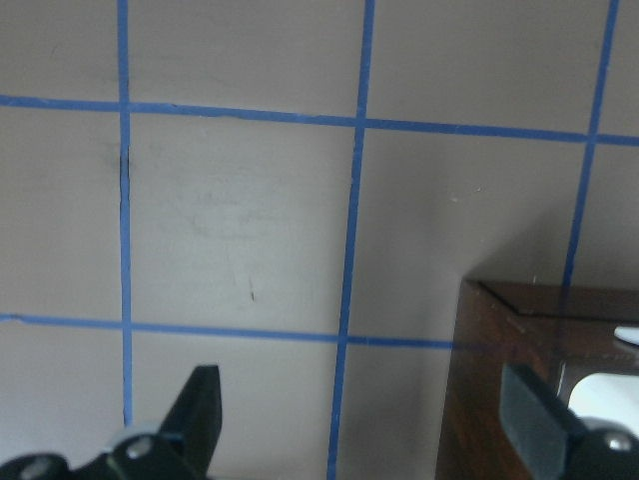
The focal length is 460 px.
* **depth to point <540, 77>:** 19 inches
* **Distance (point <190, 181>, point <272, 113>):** 4 inches
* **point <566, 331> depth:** 15 inches
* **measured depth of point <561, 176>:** 19 inches
